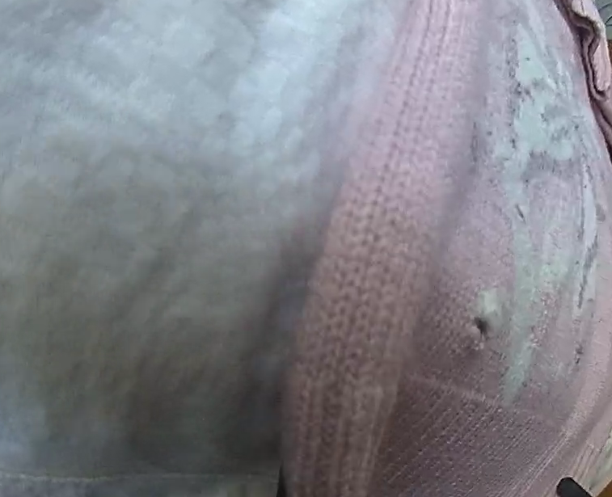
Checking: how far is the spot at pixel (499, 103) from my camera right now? 5.2 in
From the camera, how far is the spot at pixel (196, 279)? 3.0 in
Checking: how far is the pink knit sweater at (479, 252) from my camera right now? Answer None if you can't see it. 4.8 in
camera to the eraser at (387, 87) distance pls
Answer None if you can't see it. None
